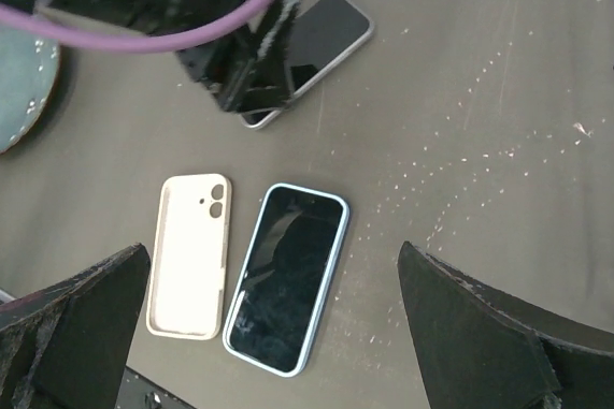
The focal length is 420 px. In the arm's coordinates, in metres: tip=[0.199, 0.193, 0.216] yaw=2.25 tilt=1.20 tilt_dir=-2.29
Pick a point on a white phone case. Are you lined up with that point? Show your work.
White phone case: pixel (189, 257)
Going straight down, the gripper lands at: (377, 293)
Gap right in the image ≈ -0.175 m
Gap up in the image ≈ 0.037 m
Image right, in the arm's axes = (cos(yaw), sin(yaw)) = (cos(2.25), sin(2.25)) = (-0.628, 0.778)
Image up, in the arm's axes = (-sin(yaw), cos(yaw)) = (-0.778, -0.628)
Move = gap right × image right + gap up × image up = -0.175 × (-0.628, 0.778) + 0.037 × (-0.778, -0.628) = (0.081, -0.159) m
New position = tip + move = (0.199, 0.193) + (0.081, -0.159) = (0.280, 0.034) m
Distance to move = √(0.081² + (-0.159)²) = 0.178 m
Lined up (within 0.02 m)? 0.178 ≥ 0.02, so no
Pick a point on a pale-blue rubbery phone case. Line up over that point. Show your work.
Pale-blue rubbery phone case: pixel (313, 324)
Going straight down, the gripper lands at: (377, 293)
Gap right in the image ≈ -0.050 m
Gap up in the image ≈ -0.024 m
Image right, in the arm's axes = (cos(yaw), sin(yaw)) = (cos(2.25), sin(2.25)) = (-0.628, 0.778)
Image up, in the arm's axes = (-sin(yaw), cos(yaw)) = (-0.778, -0.628)
Move = gap right × image right + gap up × image up = -0.050 × (-0.628, 0.778) + (-0.024) × (-0.778, -0.628) = (0.050, -0.024) m
New position = tip + move = (0.199, 0.193) + (0.050, -0.024) = (0.249, 0.169) m
Distance to move = √(0.050² + (-0.024)²) = 0.055 m
Lined up before moving (within 0.02 m)? 0.055 ≥ 0.02, so no
